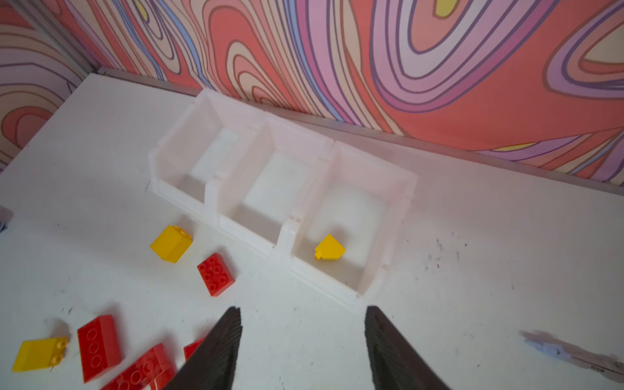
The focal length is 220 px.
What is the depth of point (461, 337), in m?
0.28
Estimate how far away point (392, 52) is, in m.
0.32
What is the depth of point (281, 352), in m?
0.29
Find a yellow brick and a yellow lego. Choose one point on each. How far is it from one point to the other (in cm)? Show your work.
Yellow brick: pixel (174, 241), depth ≈ 32.6 cm
Yellow lego: pixel (330, 249), depth ≈ 30.3 cm
Gap across the image ≈ 22.9 cm
Depth gap = 32.6 - 30.3 = 2.3 cm
Total distance = √(gap across the image² + depth gap²) = √(22.9² + 2.3²) = 23.0 cm
